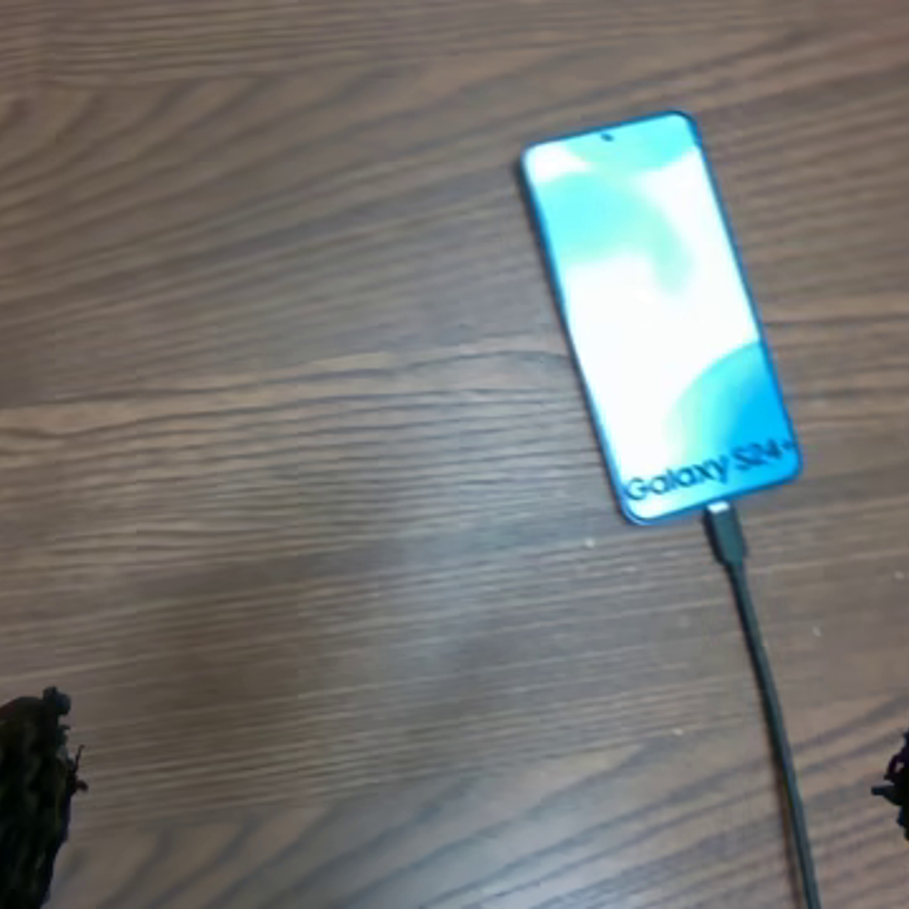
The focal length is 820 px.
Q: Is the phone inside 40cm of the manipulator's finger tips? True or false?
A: true
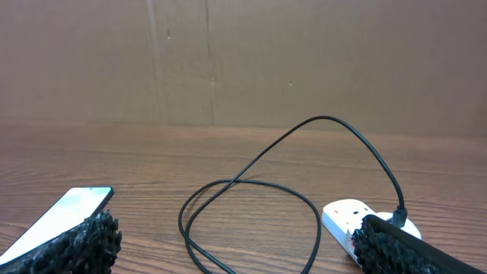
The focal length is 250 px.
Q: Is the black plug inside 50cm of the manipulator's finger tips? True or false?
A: true
